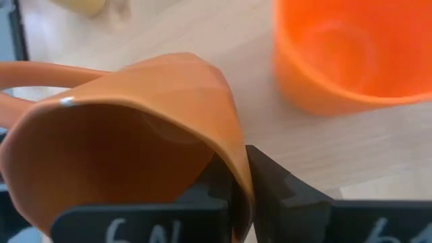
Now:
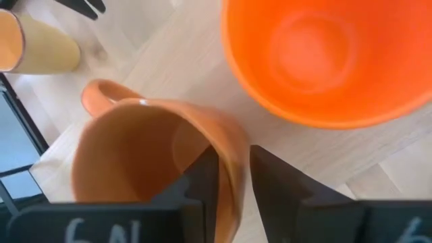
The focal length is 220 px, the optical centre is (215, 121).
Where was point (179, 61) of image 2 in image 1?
[207, 29]
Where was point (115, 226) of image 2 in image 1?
on the gripper
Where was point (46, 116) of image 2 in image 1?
[44, 50]
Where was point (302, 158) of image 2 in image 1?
[289, 156]
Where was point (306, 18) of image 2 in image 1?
[337, 30]
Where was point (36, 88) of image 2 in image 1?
[45, 20]
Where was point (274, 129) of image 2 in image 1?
[273, 121]
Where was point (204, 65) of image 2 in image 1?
[230, 41]
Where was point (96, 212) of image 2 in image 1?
on the gripper
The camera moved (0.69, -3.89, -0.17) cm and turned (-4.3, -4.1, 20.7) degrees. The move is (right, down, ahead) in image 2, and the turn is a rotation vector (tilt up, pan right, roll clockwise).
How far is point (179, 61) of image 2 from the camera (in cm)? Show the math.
Match in image 1: (207, 29)
Lens distortion: small
Without the rotation = (207, 29) rotated by (4.3, 4.1, -20.7) degrees = (186, 16)
Parallax in y = 16 - 61 = -45 px
Pixels from centre = 16 - 121 = -105 px
Depth = (focal length * move down - pixels from centre * move ahead) / parallax = (220 * (-3.89) - (-105) * (-0.17)) / (-45) = (-855.8 - 17.85) / (-45) = -873.65 / (-45) = 19.4 cm
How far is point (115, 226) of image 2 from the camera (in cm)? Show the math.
Match in image 1: it moves with the camera, so can't triangulate
Depth by eye ≈ 3.5 cm
